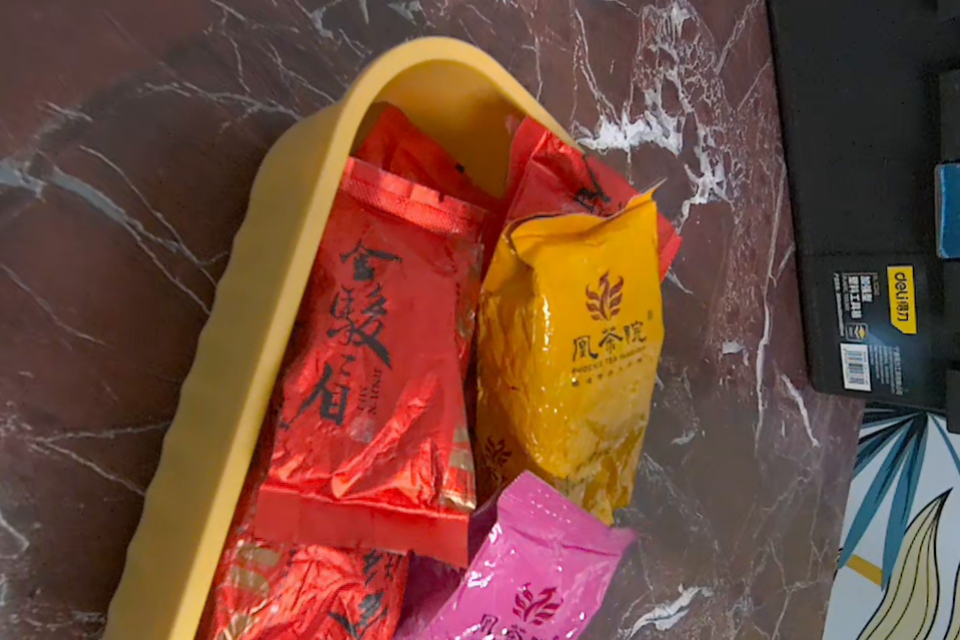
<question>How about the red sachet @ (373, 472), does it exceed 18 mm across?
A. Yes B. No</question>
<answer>A.</answer>
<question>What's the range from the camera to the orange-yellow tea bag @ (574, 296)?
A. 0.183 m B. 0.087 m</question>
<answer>A.</answer>
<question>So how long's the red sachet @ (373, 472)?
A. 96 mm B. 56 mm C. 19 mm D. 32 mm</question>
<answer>A.</answer>
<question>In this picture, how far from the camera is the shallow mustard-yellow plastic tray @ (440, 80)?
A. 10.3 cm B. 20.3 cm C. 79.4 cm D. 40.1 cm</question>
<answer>B.</answer>
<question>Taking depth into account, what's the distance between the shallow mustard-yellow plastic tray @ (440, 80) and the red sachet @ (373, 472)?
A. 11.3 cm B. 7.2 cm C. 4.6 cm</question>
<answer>A.</answer>
